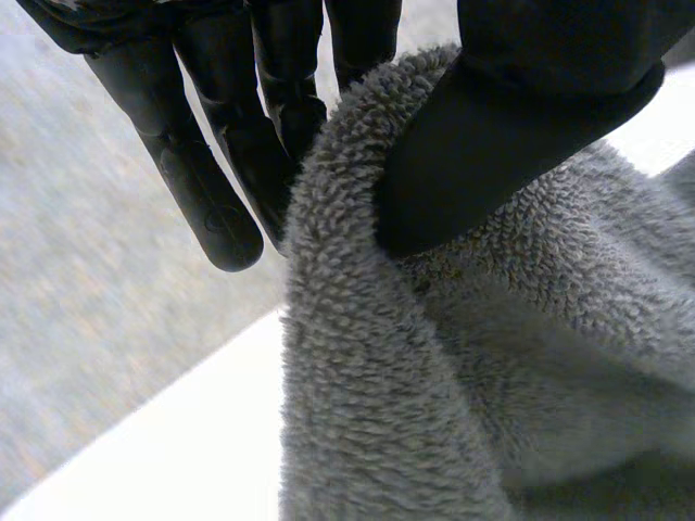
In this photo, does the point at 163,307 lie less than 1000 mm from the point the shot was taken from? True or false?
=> true
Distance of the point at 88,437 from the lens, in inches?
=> 24.5 in
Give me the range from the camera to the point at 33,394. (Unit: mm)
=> 591 mm
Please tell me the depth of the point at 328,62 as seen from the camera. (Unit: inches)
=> 28.5 in
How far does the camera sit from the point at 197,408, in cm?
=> 53.2 cm
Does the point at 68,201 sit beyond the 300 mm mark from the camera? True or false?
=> true
